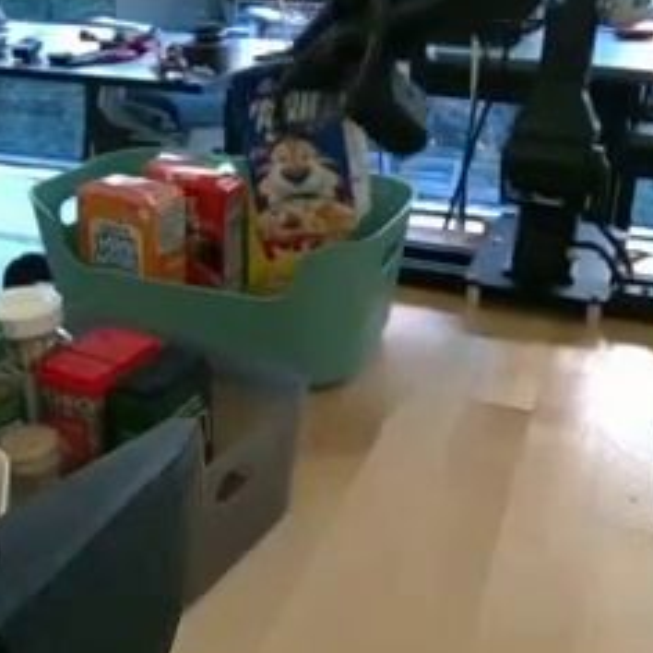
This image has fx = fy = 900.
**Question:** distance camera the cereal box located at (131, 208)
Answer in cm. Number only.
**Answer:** 65.1

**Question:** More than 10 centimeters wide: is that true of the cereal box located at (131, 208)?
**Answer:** nope

